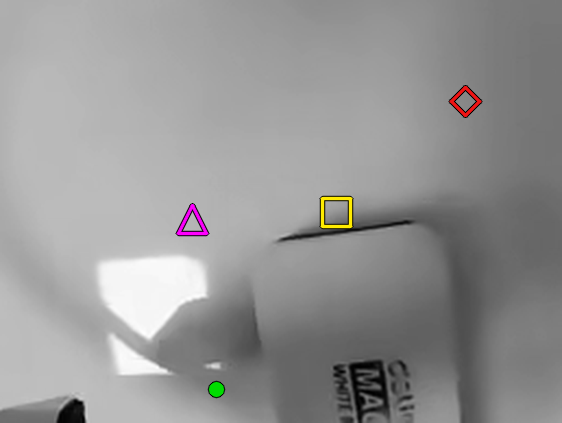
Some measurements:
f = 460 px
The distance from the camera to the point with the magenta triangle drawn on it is 14 centimetres.
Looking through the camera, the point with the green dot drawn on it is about 14 centimetres away.
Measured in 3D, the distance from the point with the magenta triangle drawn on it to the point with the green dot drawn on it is 6 centimetres.
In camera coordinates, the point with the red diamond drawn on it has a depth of 13 centimetres.
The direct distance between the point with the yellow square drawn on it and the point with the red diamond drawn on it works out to 5 centimetres.
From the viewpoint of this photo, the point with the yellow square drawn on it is 14 centimetres away.
